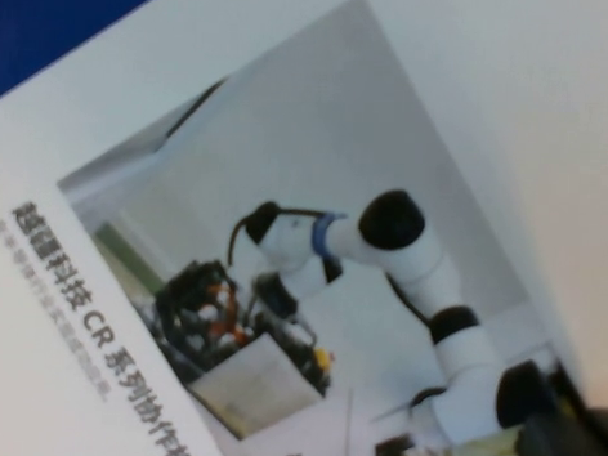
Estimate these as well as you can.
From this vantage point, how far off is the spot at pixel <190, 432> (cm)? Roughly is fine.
~13cm
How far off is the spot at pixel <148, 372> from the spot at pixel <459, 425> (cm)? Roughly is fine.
~5cm
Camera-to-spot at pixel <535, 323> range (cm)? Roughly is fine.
~13cm
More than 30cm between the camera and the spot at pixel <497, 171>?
no
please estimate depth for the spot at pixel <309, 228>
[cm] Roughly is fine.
~13cm
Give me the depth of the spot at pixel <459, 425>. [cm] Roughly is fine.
~13cm
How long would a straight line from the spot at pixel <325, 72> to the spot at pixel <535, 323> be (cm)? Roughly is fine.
~5cm
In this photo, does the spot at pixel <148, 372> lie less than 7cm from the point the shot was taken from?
no
